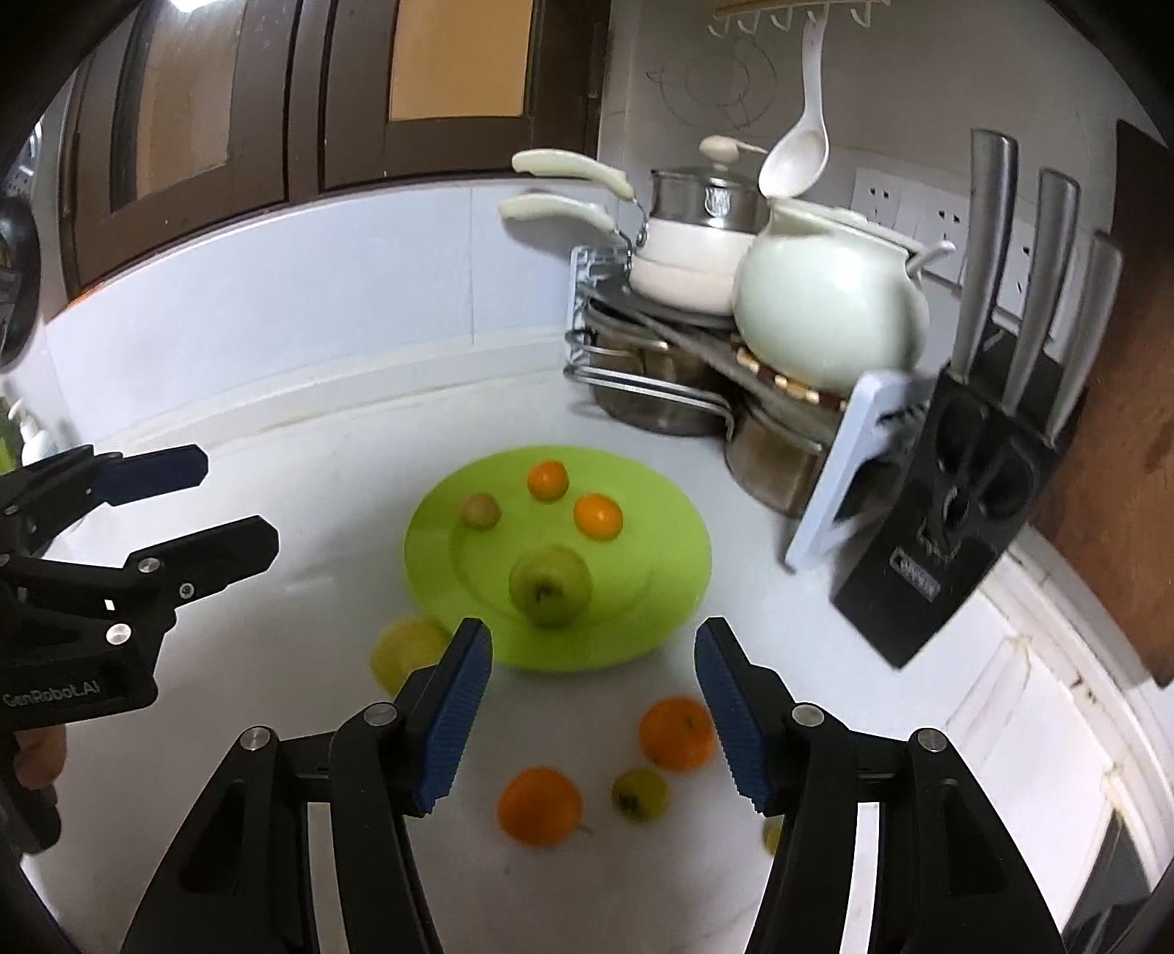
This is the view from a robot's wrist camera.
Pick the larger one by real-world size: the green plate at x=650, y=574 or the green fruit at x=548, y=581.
The green plate.

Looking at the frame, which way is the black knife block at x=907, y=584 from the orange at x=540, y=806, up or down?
Up.

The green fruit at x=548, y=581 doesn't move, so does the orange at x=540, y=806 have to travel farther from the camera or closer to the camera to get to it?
Farther.

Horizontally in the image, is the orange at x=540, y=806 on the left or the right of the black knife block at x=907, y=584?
Left.

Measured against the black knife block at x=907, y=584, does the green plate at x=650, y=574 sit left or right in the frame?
Left.

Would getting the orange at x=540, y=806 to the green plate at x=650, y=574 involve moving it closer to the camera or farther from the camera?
Farther.

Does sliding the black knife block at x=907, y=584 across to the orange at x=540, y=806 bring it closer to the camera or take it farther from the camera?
Closer.

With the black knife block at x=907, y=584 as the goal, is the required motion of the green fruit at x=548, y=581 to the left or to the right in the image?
Right.

